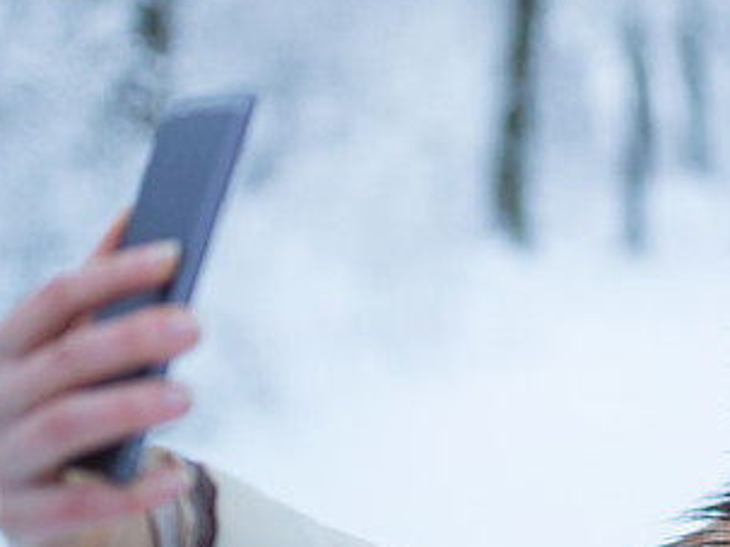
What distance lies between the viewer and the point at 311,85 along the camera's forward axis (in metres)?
7.85

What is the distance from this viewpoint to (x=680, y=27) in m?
9.04

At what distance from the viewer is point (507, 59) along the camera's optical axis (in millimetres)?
7707

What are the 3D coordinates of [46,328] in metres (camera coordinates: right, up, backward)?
(-0.22, -0.04, -0.83)

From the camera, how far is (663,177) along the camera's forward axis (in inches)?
378

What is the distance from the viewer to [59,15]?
6330 mm

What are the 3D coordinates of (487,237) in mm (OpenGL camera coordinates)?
(848, 246, -7471)

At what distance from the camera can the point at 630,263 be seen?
8.26 m

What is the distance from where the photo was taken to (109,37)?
20.3ft

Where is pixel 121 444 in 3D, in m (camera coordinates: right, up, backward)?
(-0.17, -0.12, -0.81)

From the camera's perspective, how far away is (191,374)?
610 centimetres

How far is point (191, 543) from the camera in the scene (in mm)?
889
